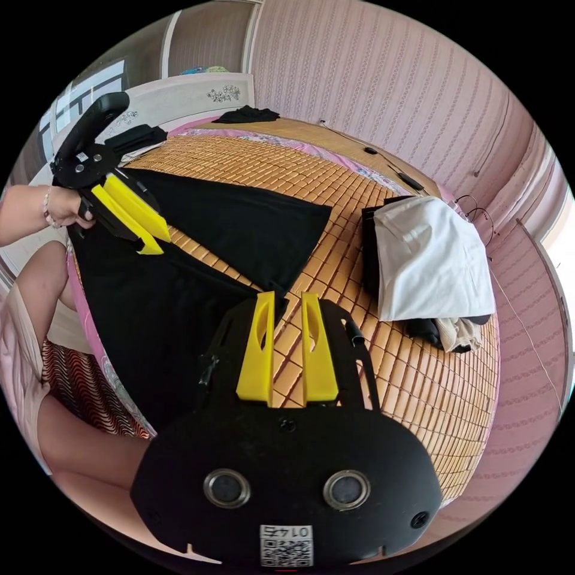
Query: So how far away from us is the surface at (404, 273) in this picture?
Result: around 0.187 metres
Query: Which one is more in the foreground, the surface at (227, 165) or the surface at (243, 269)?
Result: the surface at (243, 269)
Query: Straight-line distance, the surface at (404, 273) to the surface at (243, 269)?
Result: around 0.220 metres
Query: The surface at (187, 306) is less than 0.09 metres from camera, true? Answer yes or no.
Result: no
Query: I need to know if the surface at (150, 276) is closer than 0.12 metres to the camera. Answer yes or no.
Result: no
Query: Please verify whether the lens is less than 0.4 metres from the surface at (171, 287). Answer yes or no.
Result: yes
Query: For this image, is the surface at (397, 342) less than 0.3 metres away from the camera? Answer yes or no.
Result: yes
